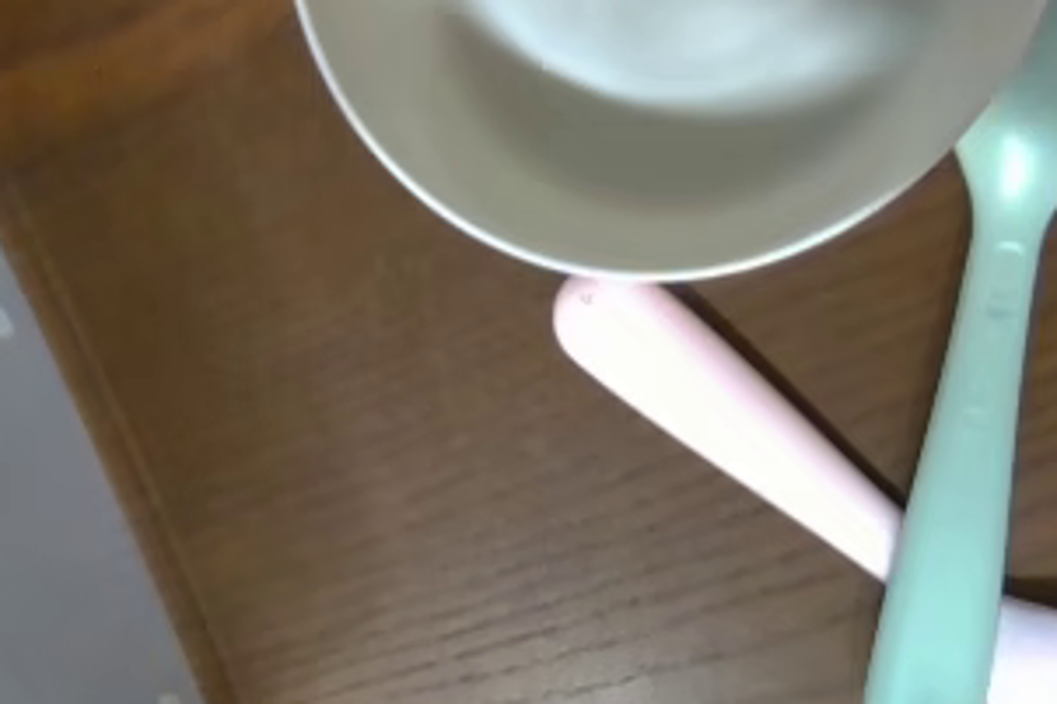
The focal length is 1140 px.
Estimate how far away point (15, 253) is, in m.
0.251
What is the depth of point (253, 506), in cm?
24.9
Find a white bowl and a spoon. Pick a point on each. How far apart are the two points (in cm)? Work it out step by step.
White bowl: pixel (663, 43), depth ≈ 21.6 cm
Spoon: pixel (1051, 124), depth ≈ 19.9 cm
Gap in the image plane ≈ 7.0 cm
Depth gap = 21.6 − 19.9 = 1.7 cm
Total distance = √(gap in the image plane² + depth gap²) = √(7.0² + 1.7²) = 7.2 cm
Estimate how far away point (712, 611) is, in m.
0.233
